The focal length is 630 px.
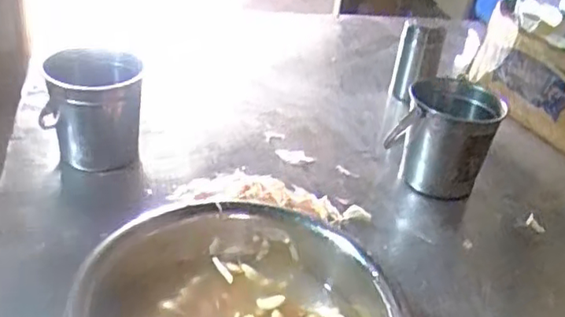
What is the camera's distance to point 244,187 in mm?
815

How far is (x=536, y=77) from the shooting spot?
1.029 metres

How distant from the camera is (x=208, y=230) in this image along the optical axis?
2.175ft

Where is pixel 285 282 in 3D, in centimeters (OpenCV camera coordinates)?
(0.3, 12.7, 64.2)

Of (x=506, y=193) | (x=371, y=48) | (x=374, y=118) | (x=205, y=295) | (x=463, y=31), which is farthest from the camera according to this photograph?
(x=463, y=31)

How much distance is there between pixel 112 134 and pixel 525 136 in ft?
2.291

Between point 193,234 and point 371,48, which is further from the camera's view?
point 371,48

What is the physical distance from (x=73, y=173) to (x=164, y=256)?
306 millimetres

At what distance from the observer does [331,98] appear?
1.151m

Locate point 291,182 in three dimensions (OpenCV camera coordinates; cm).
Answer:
(1.2, 3.3, 85.2)

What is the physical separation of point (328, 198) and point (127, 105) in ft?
0.966

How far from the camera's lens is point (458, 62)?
155.3 cm

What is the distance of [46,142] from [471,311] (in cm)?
59.9

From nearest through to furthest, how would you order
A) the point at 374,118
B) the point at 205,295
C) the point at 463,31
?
the point at 205,295
the point at 374,118
the point at 463,31

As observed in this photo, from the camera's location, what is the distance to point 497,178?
3.571 ft

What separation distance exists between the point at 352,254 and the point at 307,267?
0.174 ft

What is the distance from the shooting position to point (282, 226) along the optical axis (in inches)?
25.68

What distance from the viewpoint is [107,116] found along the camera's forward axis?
84.3 cm

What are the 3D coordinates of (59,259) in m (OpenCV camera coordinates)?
(-0.259, 0.117, 0.729)

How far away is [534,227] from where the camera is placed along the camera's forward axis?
847 millimetres

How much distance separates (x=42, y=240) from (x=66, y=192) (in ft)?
0.316

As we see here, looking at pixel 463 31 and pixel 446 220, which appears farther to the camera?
pixel 463 31

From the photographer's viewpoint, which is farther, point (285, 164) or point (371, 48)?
point (371, 48)
